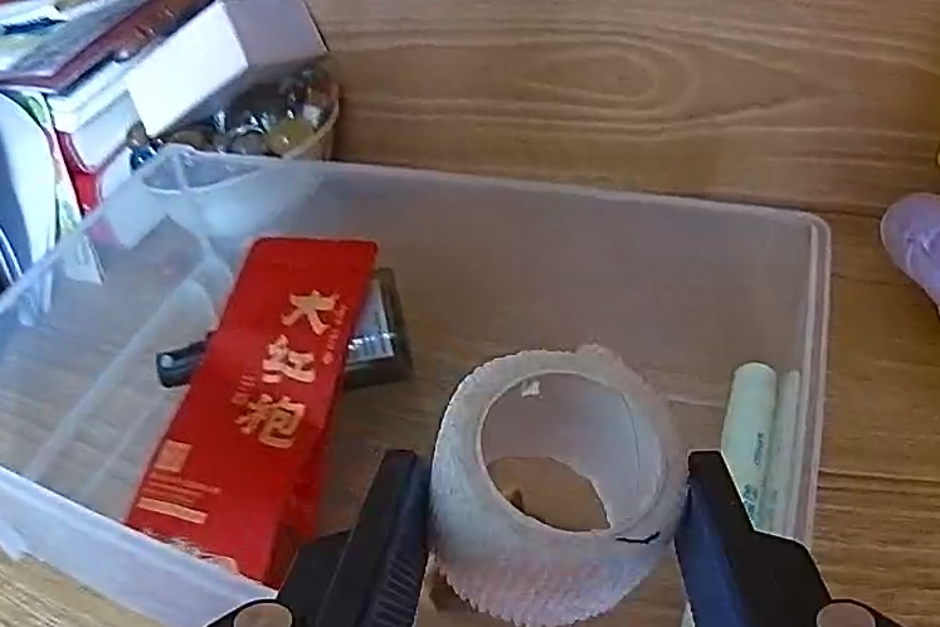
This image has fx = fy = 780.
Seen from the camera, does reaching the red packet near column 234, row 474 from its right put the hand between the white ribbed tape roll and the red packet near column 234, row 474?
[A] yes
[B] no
A

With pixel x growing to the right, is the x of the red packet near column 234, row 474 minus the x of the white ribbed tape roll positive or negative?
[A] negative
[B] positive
A

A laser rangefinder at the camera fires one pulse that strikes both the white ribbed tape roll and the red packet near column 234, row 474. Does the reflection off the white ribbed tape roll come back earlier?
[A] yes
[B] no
A

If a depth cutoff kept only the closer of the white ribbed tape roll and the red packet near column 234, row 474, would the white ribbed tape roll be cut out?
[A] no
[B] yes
A

